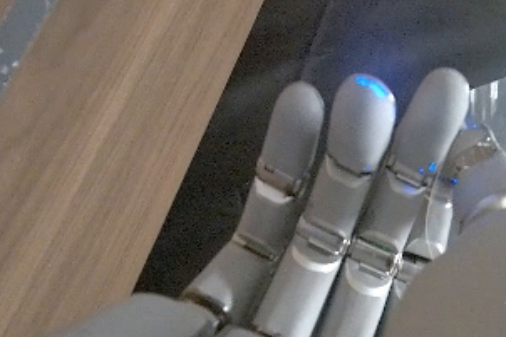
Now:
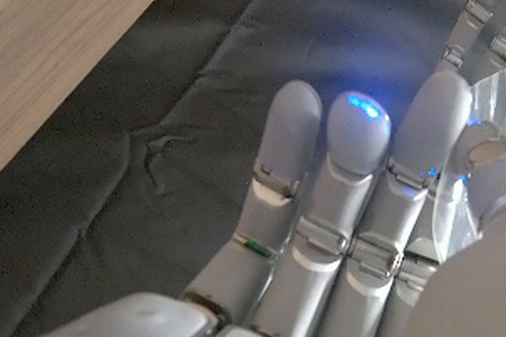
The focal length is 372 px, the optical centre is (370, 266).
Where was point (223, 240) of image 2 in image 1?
hidden
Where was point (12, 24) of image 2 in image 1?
[131, 124]
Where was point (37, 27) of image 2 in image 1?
[150, 120]
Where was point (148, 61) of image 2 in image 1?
[241, 119]
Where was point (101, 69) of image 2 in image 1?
[207, 140]
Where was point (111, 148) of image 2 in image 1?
[227, 207]
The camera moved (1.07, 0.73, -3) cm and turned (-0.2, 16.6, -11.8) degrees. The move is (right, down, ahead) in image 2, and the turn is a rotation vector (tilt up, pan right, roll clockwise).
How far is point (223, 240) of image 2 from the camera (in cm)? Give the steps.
Same point in image 1: hidden, so can't triangulate
Estimated depth ~ 48.3 cm
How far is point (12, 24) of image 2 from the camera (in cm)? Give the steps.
Same point in image 1: (131, 124)
Lens distortion: small, but non-square pixels can throw off triangulation
Estimated depth ~ 26.9 cm
